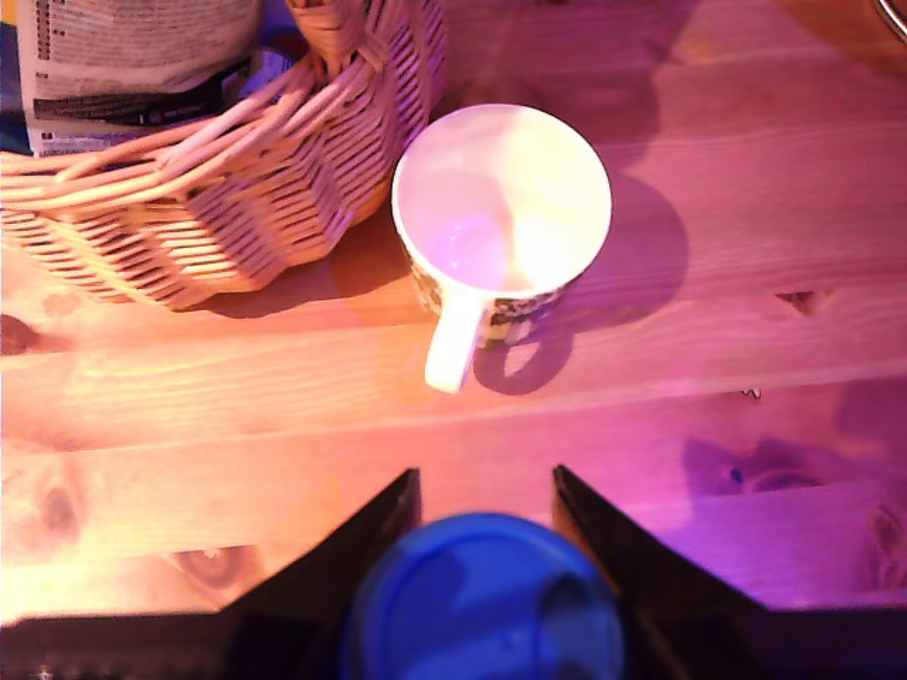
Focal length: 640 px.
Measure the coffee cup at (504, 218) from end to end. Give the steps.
Actual size ≈ 9.2 cm
Edge pixels: (482, 105), (527, 330)
Size in the image = √((527 - 482)² + (330 - 105)²) = 229 px
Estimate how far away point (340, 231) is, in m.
0.270
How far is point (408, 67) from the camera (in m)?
0.244
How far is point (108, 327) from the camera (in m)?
0.299
